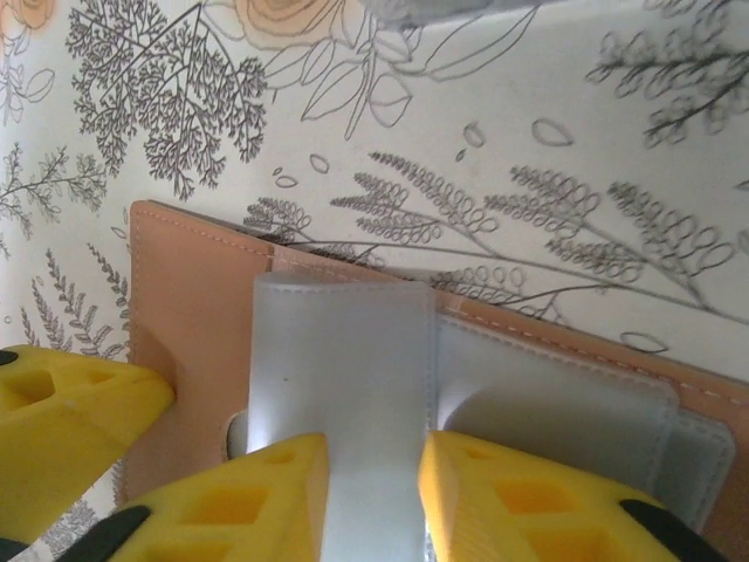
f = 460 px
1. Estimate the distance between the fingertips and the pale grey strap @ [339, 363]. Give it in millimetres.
Right now, the pale grey strap @ [339, 363] is 21mm from the gripper tips.
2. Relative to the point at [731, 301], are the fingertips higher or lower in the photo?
The fingertips are lower in the photo.
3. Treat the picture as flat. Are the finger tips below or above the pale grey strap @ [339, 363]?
The finger tips appear below the pale grey strap @ [339, 363] in the picture.
